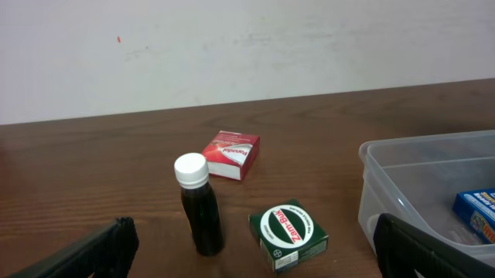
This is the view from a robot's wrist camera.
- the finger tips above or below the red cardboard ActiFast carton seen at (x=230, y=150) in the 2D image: below
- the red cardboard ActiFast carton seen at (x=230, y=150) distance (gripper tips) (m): 0.28
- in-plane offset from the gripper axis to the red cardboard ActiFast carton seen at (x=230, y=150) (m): left by 0.03 / down by 0.11
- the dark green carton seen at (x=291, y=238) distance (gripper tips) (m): 0.17
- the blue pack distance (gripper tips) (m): 0.29
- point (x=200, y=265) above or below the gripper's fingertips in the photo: below
